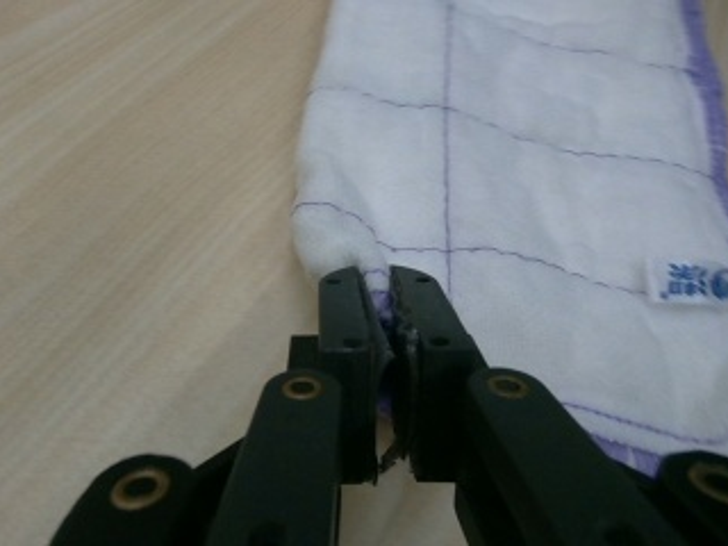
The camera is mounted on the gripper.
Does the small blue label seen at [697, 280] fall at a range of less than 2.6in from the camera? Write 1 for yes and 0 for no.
0
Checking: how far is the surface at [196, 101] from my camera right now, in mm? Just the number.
146
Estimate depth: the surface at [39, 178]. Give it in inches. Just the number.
4.9
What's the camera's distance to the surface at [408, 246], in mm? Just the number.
117
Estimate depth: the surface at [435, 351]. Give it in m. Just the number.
0.074
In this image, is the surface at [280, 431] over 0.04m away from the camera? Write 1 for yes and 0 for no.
1
